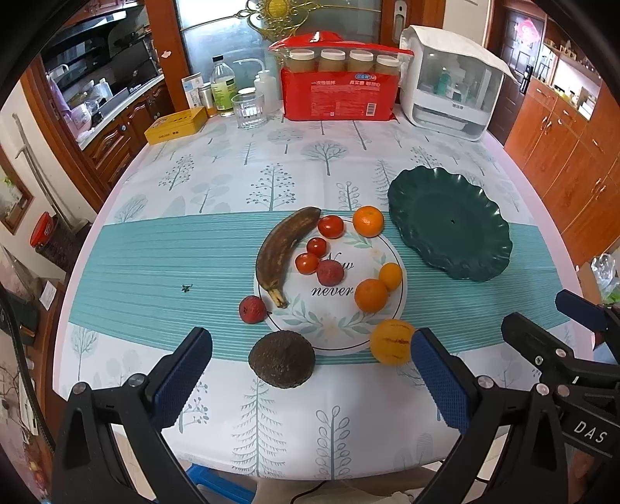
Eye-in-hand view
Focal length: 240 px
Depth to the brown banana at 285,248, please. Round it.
31 centimetres
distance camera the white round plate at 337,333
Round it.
27 centimetres
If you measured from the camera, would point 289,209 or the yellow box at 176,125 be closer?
point 289,209
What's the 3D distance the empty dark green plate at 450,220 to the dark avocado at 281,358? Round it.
34 centimetres
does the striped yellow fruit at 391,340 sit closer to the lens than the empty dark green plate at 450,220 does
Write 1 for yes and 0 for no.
1
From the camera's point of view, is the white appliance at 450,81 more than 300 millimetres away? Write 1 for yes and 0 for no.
1
